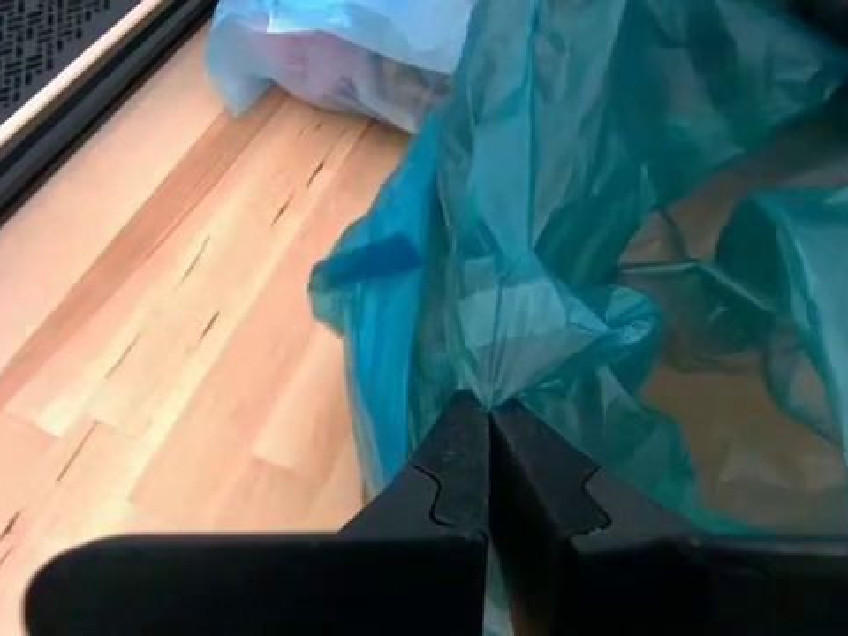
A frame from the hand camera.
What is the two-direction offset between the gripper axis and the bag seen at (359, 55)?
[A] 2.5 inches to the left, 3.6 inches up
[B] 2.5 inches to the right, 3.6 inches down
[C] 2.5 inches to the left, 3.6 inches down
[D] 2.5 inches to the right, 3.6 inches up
[A]

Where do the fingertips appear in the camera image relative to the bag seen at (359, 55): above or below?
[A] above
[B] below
[B]

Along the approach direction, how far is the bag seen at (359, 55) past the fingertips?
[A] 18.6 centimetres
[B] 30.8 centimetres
[B]

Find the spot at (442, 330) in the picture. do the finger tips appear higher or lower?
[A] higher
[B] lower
[B]

